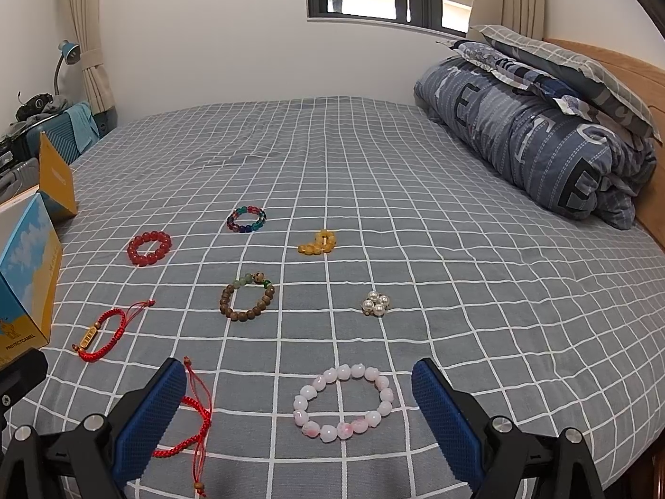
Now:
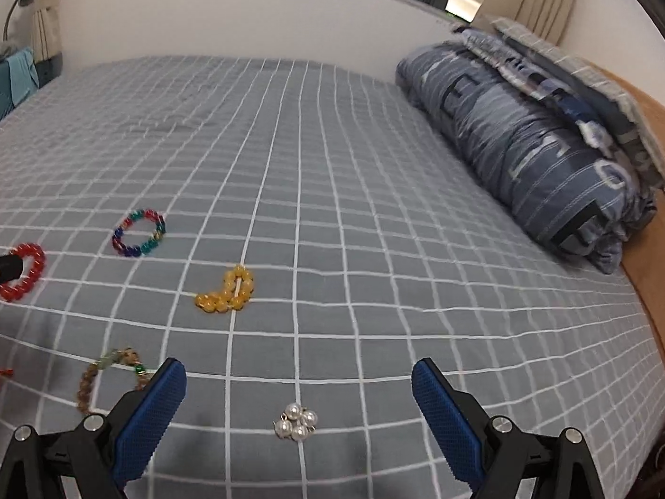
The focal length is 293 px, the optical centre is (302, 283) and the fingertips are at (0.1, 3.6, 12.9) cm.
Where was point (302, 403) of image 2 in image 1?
[378, 292]
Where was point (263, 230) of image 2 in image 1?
[335, 212]
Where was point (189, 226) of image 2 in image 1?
[282, 213]
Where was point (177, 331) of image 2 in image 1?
[289, 264]
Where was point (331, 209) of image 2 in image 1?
[379, 199]
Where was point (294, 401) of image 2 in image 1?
[372, 291]
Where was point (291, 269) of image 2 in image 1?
[358, 230]
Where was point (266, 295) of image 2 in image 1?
[345, 244]
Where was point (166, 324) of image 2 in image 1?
[281, 261]
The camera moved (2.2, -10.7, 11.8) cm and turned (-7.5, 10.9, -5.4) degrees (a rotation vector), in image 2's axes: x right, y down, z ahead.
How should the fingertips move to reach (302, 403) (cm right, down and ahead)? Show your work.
Same point in image 1: (378, 292)
Lens distortion: small
Without the rotation = (378, 292) rotated by (7.5, -10.9, 5.4) degrees = (321, 258)
Disparity in y = 258 - 403 = -145 px
Pixels from centre = 258 - 283 = -25 px
Depth = (focal length * move down - pixels from centre * move ahead) / disparity = (293 * (-10.7) - (-25) * 11.8) / (-145) = (-3135.1 - (-295)) / (-145) = -2840.1 / (-145) = 19.6 cm
Right of the camera ≈ 0.0 cm
Down from the camera ≈ 8.6 cm
From the fingertips = (right, down, depth) - fingertips = (0.0, 8.6, 19.6) - (0.1, 3.6, 12.9) = (-0.1, 5.0, 6.7) cm
Is that point where the fingertips would close? no
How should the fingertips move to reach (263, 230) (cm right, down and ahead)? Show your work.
Same point in image 1: (335, 212)
Lens distortion: small
Without the rotation = (335, 212) rotated by (7.5, -10.9, 5.4) degrees = (288, 171)
Disparity in y = 171 - 230 = -59 px
Pixels from centre = 171 - 283 = -112 px
Depth = (focal length * move down - pixels from centre * move ahead) / disparity = (293 * (-10.7) - (-112) * 11.8) / (-59) = (-3135.1 - (-1321.6)) / (-59) = -1813.5 / (-59) = 30.7 cm
Right of the camera = (x - centre x) * depth / focal length = (263 - 302) * 30.7 / 293 = -4.1 cm
Down from the camera = (y - centre y) * depth / focal length = (230 - 283) * 30.7 / 293 = -5.6 cm
From the fingertips = (right, down, depth) - fingertips = (-4.1, -5.6, 30.7) - (0.1, 3.6, 12.9) = (-4.2, -9.2, 17.8) cm
Is that point where the fingertips would close? no
